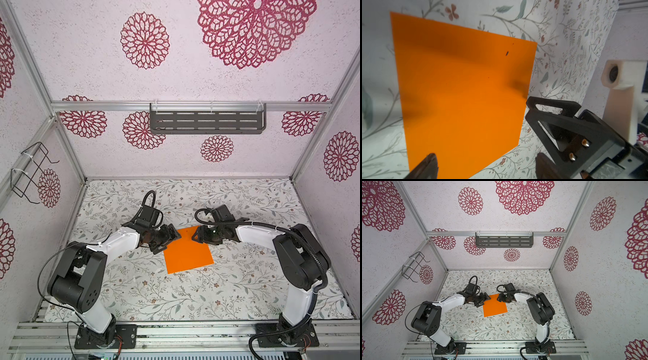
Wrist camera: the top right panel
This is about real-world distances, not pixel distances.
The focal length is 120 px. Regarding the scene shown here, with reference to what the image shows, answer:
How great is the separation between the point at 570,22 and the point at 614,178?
0.869ft

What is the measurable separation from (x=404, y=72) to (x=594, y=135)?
0.19 m

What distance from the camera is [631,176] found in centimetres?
15.5

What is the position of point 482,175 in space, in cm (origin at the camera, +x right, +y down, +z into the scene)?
(-4.0, 13.8, 20.6)

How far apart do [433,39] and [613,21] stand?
796mm

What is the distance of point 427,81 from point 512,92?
0.13 metres

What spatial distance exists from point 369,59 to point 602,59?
79.6 cm

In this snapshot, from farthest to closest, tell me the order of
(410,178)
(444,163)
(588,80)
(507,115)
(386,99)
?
(588,80) > (507,115) > (444,163) > (386,99) > (410,178)

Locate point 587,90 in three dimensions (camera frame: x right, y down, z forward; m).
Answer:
(0.400, 0.003, 0.668)

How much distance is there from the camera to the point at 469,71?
133mm

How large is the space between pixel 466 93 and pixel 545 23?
0.576 ft

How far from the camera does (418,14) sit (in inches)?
3.34

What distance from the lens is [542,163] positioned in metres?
0.09

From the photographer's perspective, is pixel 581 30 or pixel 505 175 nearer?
pixel 505 175

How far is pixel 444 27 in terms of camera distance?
0.10m

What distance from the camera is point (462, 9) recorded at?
0.11 meters

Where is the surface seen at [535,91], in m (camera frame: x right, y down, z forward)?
(0.058, 0.004, 0.258)

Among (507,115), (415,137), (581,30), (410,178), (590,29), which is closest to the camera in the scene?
(410,178)

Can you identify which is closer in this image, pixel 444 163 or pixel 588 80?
pixel 444 163

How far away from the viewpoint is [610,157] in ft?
0.45

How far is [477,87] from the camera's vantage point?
0.15 m

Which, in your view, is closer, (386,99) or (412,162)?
(386,99)

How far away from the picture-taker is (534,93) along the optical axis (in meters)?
0.26
